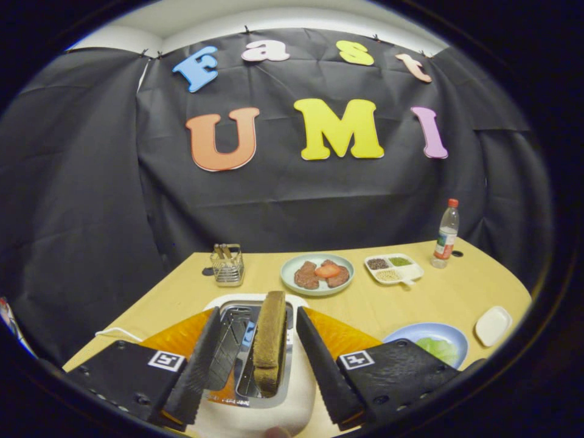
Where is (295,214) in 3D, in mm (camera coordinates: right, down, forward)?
(14, -21, 796)

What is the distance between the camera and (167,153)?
0.66 metres

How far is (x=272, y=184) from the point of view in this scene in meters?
0.77

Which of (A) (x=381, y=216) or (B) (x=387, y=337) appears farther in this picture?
(A) (x=381, y=216)

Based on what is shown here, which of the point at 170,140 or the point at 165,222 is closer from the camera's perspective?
the point at 170,140

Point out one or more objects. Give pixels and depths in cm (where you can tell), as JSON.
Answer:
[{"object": "white toaster", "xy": [259, 413]}, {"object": "light green plate", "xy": [317, 289], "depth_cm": 46.0}, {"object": "wire holder", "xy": [227, 265]}, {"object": "small white dish", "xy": [494, 325]}, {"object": "leafy greens", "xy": [438, 350]}, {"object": "desk", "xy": [435, 298]}]

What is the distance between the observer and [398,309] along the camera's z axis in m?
0.34

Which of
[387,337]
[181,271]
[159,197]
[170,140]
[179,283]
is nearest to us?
[387,337]

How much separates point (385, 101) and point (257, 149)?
67.9 centimetres

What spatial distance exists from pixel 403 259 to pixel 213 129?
0.91 meters

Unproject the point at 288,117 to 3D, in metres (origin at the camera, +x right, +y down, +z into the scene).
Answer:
(-0.001, -0.475, 0.703)

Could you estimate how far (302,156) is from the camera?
0.74 metres

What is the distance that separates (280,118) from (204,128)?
324 millimetres

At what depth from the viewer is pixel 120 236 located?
0.54m

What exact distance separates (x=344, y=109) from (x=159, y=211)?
96.5cm

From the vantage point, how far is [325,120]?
709 mm

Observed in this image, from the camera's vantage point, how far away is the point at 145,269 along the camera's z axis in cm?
64.0

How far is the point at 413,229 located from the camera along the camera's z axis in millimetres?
820
